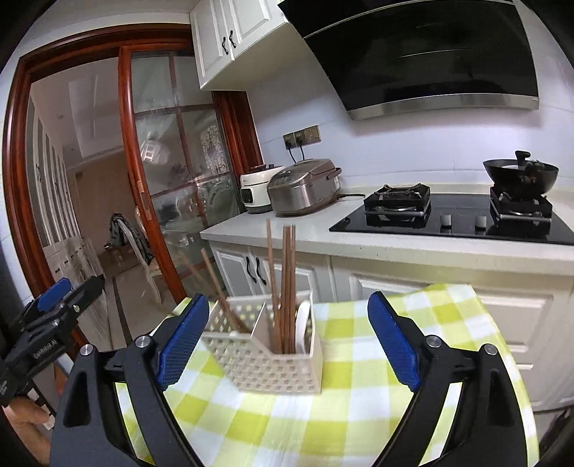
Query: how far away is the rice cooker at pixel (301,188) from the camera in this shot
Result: roughly 35.0 inches
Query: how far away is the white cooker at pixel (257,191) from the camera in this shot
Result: roughly 44.4 inches
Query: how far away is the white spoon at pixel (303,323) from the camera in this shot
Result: roughly 10.9 inches
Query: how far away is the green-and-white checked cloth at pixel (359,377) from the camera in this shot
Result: roughly 11.0 inches
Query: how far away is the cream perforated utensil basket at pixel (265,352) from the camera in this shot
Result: roughly 9.4 inches
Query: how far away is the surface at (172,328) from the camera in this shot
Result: roughly 3.4 inches
